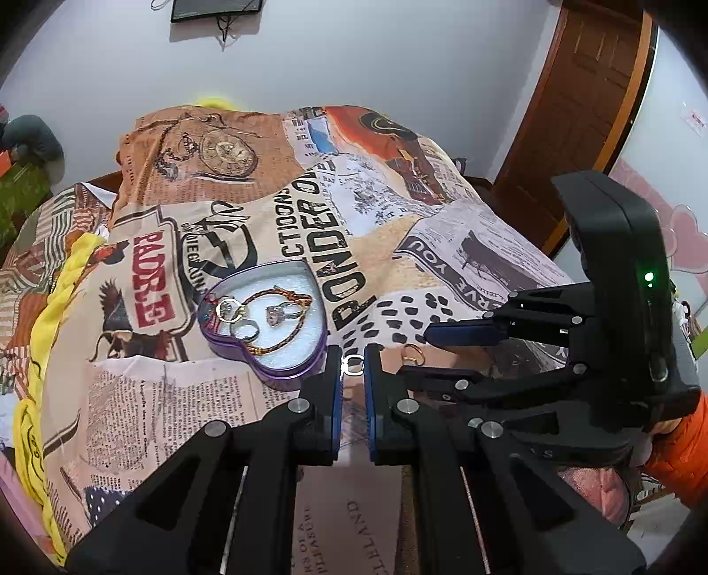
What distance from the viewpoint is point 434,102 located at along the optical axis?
135.4 cm

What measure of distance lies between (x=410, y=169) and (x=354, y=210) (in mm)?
313

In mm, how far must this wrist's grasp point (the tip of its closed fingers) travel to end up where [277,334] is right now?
79

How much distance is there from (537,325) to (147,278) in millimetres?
319

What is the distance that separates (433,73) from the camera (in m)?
1.188

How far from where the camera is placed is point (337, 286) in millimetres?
257

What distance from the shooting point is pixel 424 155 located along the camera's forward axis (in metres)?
0.605

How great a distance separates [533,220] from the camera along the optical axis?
1.653 meters

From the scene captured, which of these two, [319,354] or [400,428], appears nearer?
[400,428]

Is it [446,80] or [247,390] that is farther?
[446,80]

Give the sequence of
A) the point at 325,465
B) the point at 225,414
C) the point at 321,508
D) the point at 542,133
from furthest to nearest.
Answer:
the point at 542,133 > the point at 225,414 > the point at 321,508 > the point at 325,465

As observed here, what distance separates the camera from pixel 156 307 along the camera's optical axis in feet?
0.647

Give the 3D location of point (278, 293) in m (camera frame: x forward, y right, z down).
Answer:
(0.214, -0.061, 0.007)

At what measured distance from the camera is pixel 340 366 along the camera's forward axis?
0.106 m

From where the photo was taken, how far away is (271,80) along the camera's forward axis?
0.981m

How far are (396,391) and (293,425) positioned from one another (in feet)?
0.125

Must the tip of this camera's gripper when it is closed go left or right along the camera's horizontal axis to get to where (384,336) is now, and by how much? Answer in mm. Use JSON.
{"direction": "right", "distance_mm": 21}

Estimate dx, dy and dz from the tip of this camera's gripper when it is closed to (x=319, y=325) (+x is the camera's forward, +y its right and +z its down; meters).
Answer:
(0.058, -0.024, -0.006)

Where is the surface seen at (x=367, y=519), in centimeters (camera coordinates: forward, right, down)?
(9.8, 0.6, 11.6)

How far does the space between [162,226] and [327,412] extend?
16.88 inches

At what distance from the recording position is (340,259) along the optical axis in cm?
27.9

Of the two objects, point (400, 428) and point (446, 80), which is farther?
point (446, 80)

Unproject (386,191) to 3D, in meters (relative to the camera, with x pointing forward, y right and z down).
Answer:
(0.414, 0.051, -0.149)

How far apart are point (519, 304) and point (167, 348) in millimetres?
273

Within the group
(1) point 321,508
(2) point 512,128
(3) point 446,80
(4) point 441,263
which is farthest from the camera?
(2) point 512,128

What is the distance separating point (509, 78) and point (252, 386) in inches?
88.67

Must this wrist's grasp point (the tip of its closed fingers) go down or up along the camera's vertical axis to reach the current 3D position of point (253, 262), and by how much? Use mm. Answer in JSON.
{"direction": "up", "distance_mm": 58}
